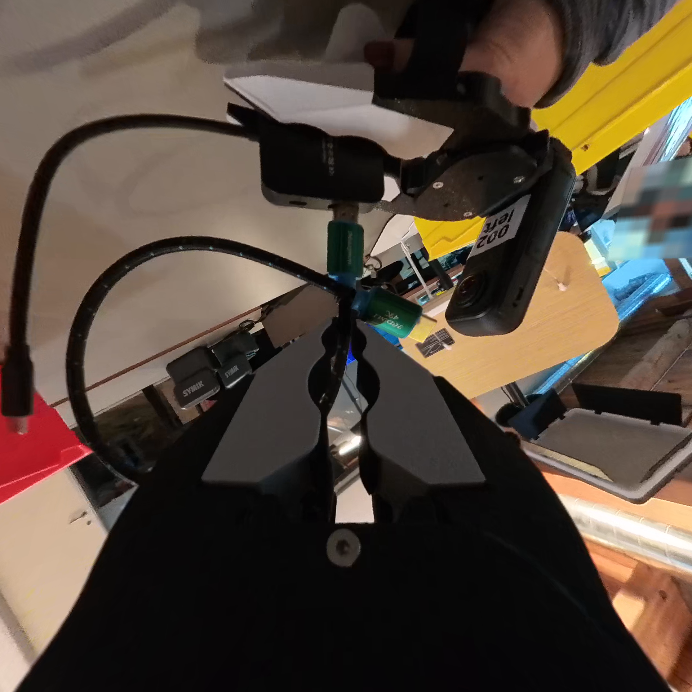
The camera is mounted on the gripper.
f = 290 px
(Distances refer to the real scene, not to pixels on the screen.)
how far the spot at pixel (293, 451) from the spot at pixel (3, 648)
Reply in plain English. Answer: A straight line from the spot at pixel (293, 451) to the spot at pixel (3, 648) would be 194.8 in long.
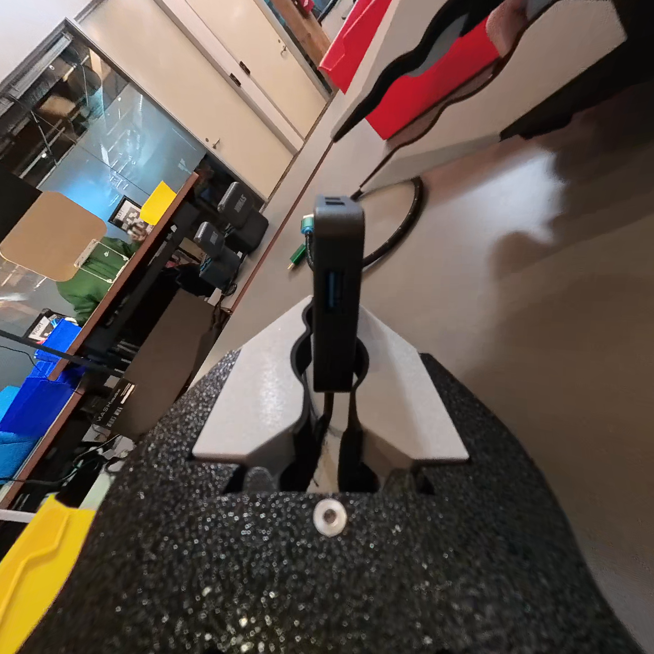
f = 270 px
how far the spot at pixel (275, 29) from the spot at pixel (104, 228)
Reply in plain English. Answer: A straight line from the spot at pixel (275, 29) to the spot at pixel (104, 228) would be 179.7 in long.
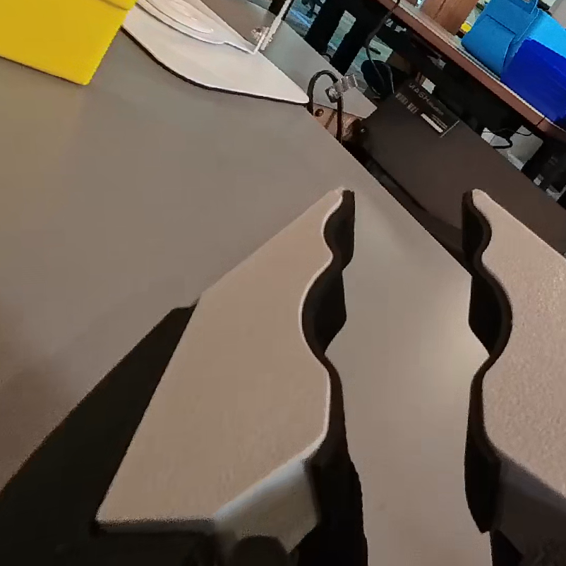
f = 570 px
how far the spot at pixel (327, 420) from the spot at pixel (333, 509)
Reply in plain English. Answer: A straight line from the spot at pixel (327, 420) to the spot at pixel (333, 509) would be 5.0 in long.
